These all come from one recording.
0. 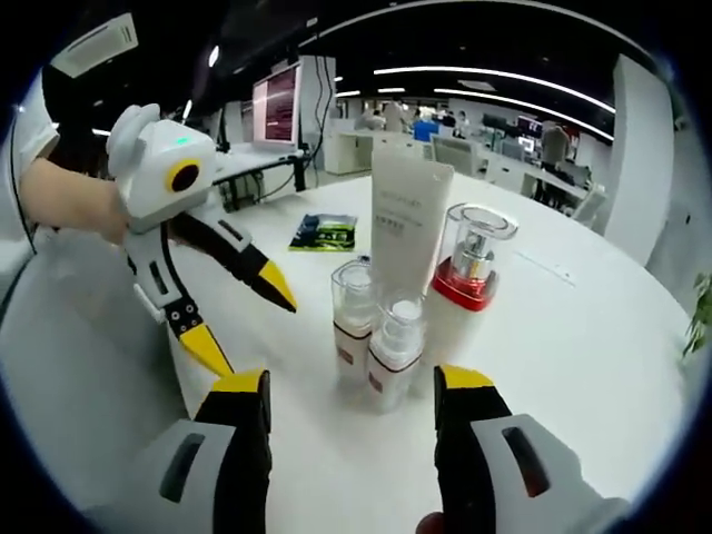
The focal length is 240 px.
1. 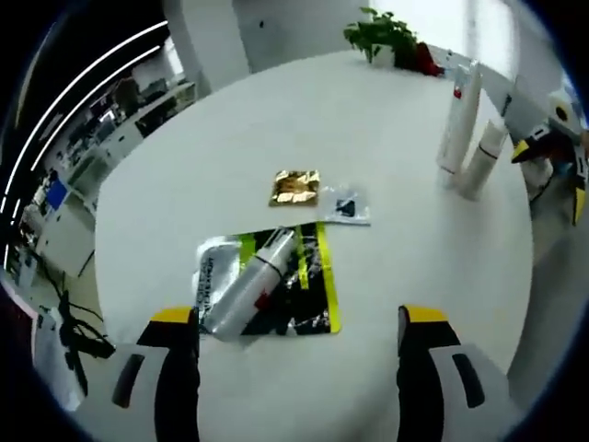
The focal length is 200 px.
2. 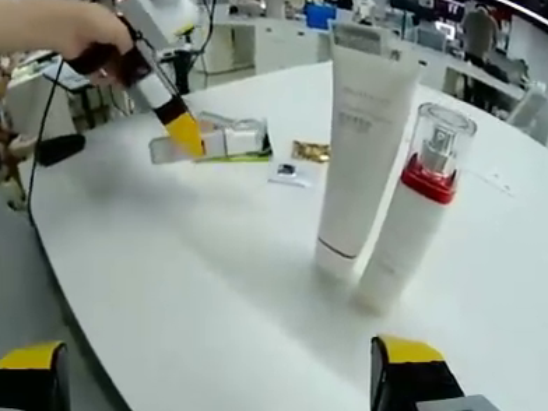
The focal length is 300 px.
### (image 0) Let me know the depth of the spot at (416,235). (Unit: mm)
143 mm from the camera.

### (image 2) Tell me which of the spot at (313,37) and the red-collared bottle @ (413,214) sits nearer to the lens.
That would be the red-collared bottle @ (413,214).

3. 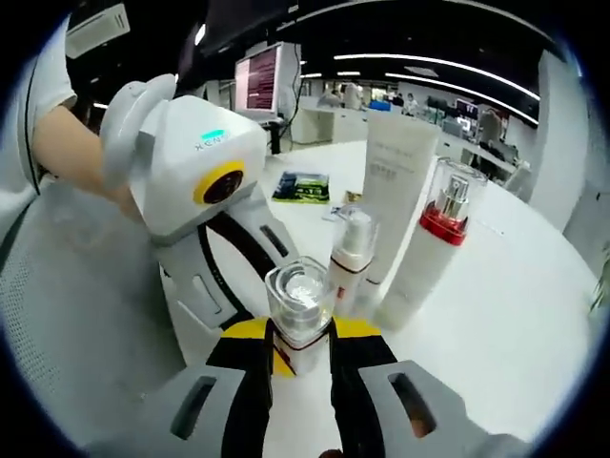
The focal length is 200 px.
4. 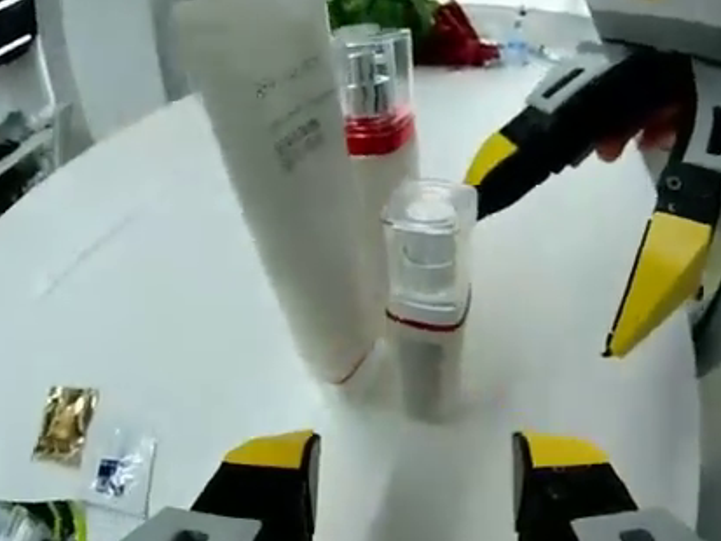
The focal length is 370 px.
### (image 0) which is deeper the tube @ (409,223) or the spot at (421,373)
The farther one is the spot at (421,373).

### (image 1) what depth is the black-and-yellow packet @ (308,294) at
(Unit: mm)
I'd estimate 175 mm.

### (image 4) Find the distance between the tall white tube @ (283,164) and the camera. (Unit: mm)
101 mm or so.

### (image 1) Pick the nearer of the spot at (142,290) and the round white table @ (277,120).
the spot at (142,290)

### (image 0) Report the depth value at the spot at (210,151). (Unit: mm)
126 mm.

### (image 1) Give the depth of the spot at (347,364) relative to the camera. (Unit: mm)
The depth is 133 mm.

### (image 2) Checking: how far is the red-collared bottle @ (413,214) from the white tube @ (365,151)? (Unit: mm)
Roughly 52 mm in a straight line.

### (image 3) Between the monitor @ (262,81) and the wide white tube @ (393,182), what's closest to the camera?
It's the wide white tube.

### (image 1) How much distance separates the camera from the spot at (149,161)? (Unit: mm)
Approximately 433 mm.

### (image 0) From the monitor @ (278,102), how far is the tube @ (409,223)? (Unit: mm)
616 mm

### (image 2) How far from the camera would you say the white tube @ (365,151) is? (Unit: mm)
193 mm or so.

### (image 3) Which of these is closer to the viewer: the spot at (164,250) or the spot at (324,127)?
The spot at (164,250) is closer to the camera.

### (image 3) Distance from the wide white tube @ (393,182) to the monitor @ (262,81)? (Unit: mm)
It's about 593 mm.

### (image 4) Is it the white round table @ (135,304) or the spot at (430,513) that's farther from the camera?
The white round table @ (135,304) is farther.

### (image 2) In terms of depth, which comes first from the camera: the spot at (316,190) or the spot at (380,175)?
The spot at (380,175) is closer.

